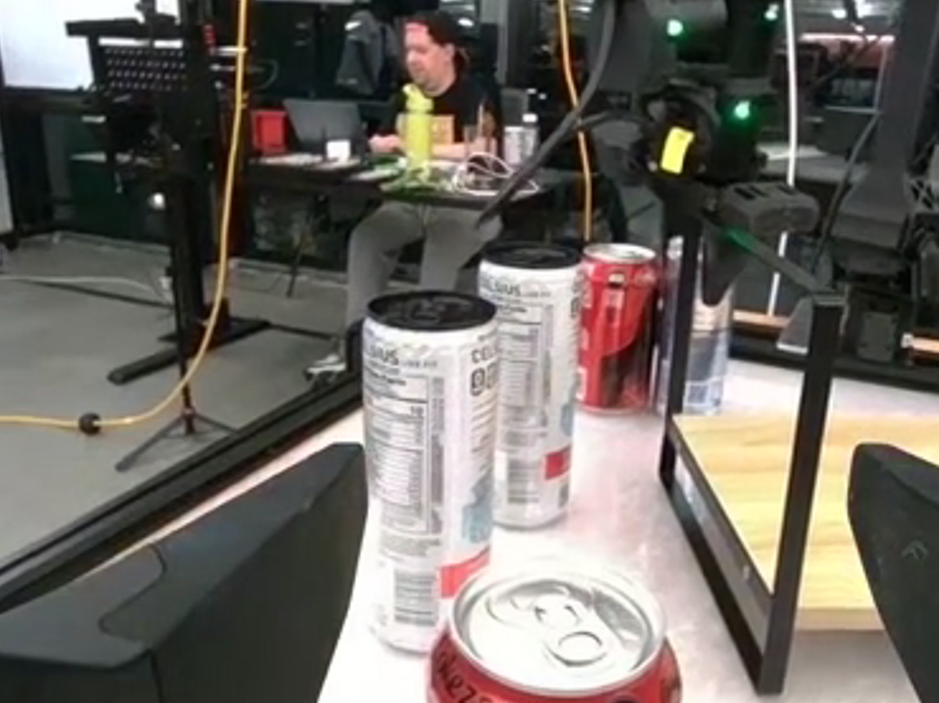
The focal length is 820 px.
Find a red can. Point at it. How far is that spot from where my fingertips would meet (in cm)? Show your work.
Where the fingertips would meet: pixel (603, 475), depth ≈ 11.0 cm
Red can: pixel (554, 681), depth ≈ 20.8 cm
Forward = object depth − fingertip depth = 20.8 − 11.0 = 9.8 cm
Right of the fingertips ≈ -0.3 cm
Down from the fingertips ≈ 7.0 cm
Straight-line distance = √(forward² + right² + down²) = √(9.8² + (-0.3)² + 7.0²) = 12.0 cm
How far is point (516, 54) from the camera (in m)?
3.562
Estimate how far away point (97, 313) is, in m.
3.608
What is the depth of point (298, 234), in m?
4.188
